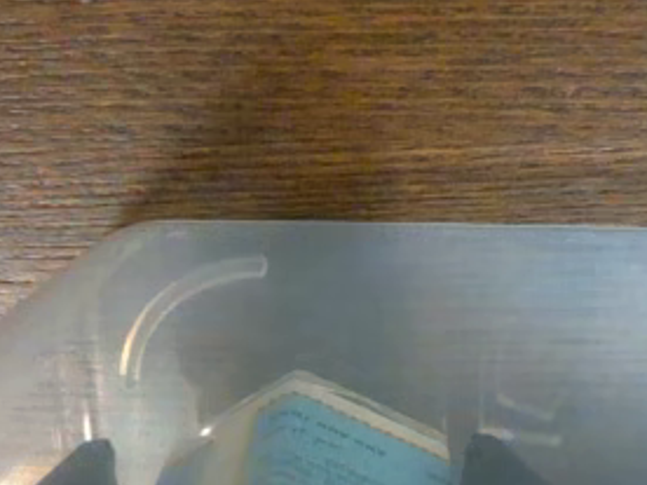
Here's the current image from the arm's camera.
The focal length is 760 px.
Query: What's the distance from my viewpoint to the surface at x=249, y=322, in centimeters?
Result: 11.6cm
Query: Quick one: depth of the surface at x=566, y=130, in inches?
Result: 4.0in
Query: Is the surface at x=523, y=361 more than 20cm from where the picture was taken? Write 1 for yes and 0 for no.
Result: 0
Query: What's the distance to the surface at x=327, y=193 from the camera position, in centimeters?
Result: 10.7cm
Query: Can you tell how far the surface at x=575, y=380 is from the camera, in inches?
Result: 4.5in
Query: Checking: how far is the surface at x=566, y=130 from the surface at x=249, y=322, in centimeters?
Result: 5.3cm
